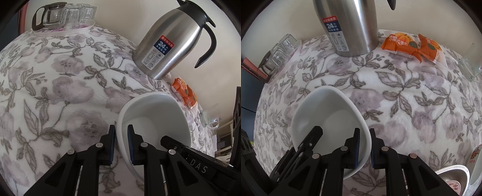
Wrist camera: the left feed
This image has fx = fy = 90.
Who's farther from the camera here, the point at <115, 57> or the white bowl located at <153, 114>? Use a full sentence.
Comparing the white bowl located at <153, 114> and the point at <115, 57>, the more distant object is the point at <115, 57>.
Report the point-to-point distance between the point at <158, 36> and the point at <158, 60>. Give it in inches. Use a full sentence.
The estimated distance from the point at <158, 60> to the point at <158, 36> is 2.4 inches.
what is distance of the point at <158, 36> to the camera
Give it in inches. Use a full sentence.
In this image, the depth of the point at <158, 36> is roughly 6.3 inches.
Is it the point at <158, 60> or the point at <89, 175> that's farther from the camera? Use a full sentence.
Ranking the point at <158, 60> and the point at <89, 175> by depth, the farther comes out as the point at <158, 60>.
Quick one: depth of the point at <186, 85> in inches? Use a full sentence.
The distance from the camera to the point at <186, 85> is 12.0 inches.
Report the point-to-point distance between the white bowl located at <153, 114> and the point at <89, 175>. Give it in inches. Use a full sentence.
Measured point to point, the white bowl located at <153, 114> and the point at <89, 175> are 5.2 inches apart.
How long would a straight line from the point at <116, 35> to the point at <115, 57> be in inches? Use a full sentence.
The point at <115, 57> lies at a distance from the point at <116, 35> of about 6.7 inches.
